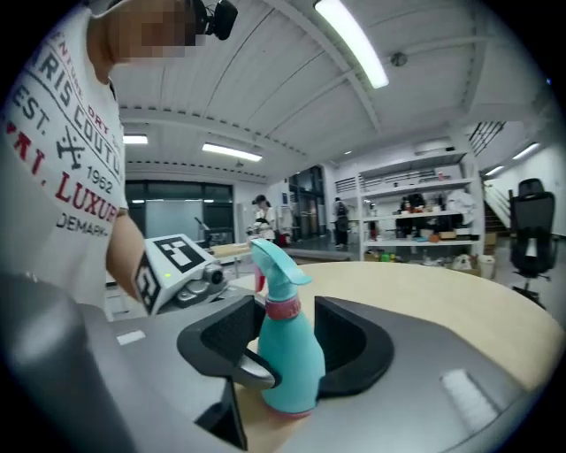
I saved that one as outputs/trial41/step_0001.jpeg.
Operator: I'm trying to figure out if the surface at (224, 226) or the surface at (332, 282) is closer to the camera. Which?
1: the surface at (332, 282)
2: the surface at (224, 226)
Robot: 1
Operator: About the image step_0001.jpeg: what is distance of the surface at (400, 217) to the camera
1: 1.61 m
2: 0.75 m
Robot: 1
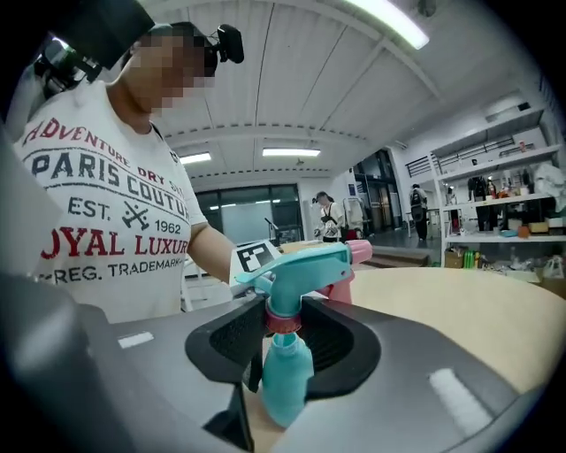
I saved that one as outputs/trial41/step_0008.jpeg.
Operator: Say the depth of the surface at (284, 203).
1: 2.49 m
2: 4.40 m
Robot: 2
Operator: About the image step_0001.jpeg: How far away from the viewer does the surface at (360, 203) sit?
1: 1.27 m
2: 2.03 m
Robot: 2
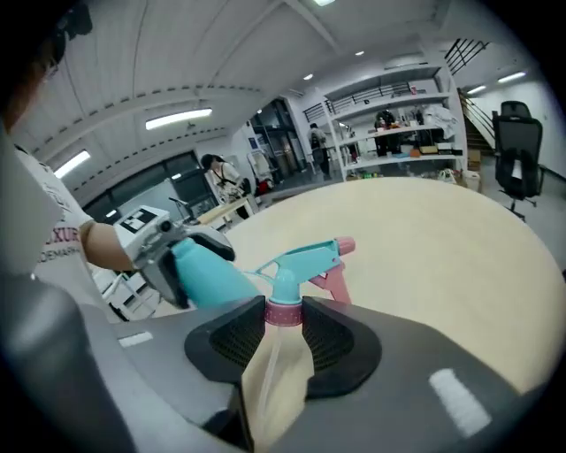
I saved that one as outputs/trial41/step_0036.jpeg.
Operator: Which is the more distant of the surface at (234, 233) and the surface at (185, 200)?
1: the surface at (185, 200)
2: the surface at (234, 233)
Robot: 1
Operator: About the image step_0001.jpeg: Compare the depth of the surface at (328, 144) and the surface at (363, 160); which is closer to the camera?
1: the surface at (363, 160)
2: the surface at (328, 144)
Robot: 2
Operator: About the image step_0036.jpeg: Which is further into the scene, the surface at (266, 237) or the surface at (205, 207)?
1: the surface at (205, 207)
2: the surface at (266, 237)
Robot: 1
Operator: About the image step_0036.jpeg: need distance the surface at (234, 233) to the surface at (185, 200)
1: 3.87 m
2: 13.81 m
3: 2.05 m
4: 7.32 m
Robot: 1
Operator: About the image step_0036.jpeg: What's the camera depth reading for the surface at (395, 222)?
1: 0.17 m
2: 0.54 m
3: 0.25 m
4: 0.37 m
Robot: 3
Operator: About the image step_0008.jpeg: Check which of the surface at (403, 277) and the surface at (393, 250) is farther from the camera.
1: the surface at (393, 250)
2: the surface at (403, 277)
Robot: 1
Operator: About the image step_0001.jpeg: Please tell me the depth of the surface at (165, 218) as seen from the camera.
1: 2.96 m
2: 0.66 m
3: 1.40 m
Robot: 1
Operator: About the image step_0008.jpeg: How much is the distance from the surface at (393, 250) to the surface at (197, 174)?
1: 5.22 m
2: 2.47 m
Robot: 1
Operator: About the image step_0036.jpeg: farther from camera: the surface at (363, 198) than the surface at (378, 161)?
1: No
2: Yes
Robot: 1
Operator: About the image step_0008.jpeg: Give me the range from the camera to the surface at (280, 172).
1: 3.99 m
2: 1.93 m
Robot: 1
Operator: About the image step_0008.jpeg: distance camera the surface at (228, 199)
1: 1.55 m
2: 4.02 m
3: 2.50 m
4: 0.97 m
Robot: 2
